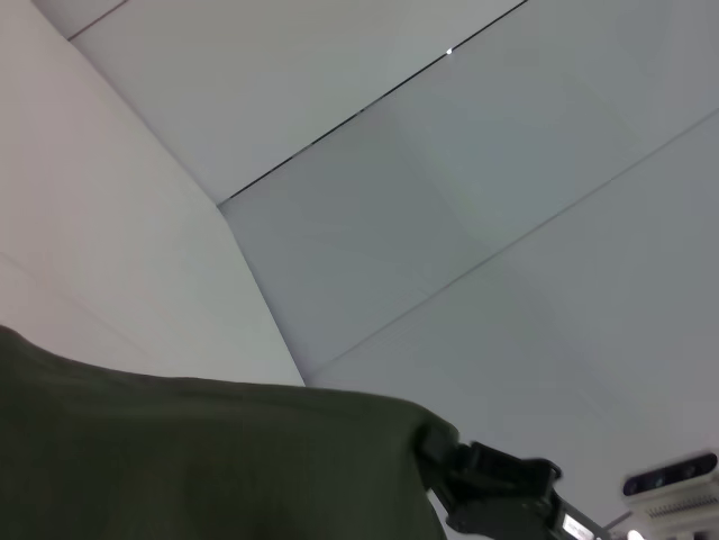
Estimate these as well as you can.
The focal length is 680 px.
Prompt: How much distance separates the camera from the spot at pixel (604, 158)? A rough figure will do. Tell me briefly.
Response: Measured from the camera, the spot at pixel (604, 158) is 1.02 m away.

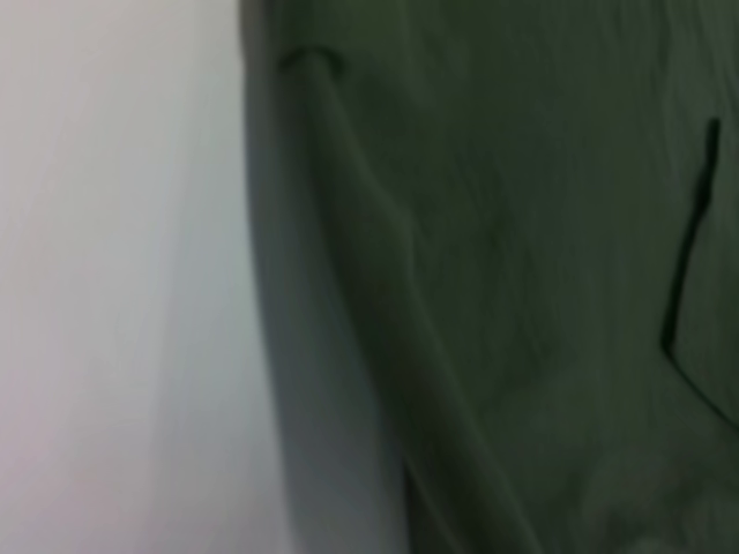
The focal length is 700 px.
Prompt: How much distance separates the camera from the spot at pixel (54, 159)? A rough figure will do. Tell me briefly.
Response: Measured from the camera, the spot at pixel (54, 159) is 0.17 m away.

